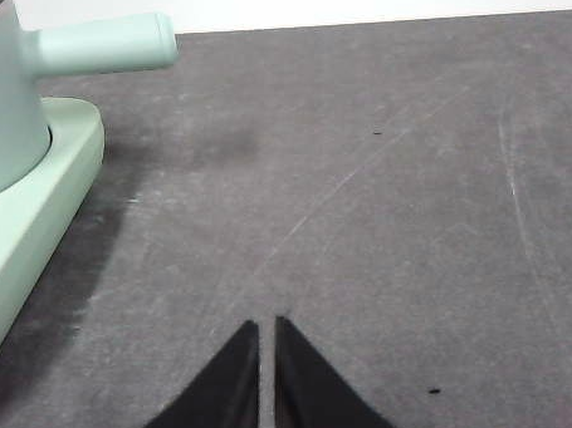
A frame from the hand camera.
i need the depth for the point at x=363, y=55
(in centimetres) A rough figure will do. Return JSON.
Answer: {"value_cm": 60}
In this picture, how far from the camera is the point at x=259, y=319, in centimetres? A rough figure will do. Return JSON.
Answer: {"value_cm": 29}
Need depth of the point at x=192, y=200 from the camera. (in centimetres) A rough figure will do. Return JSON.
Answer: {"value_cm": 38}
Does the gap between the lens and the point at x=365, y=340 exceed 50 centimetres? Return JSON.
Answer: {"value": false}
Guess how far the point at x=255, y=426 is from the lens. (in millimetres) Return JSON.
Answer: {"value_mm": 113}
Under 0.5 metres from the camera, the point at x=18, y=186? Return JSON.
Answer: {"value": true}
